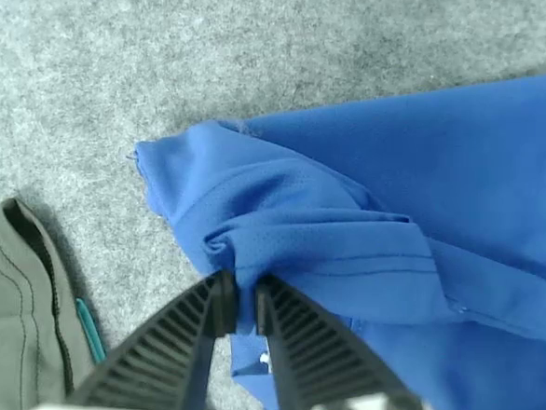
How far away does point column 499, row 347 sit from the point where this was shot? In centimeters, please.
The camera is 17.3 centimeters from point column 499, row 347.

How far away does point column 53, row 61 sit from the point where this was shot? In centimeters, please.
The camera is 19.7 centimeters from point column 53, row 61.

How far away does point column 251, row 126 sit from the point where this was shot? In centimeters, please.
The camera is 17.8 centimeters from point column 251, row 126.

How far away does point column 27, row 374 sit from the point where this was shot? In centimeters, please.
The camera is 18.6 centimeters from point column 27, row 374.

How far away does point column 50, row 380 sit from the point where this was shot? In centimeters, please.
The camera is 18.6 centimeters from point column 50, row 380.

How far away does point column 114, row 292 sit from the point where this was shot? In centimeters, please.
The camera is 20.0 centimeters from point column 114, row 292.

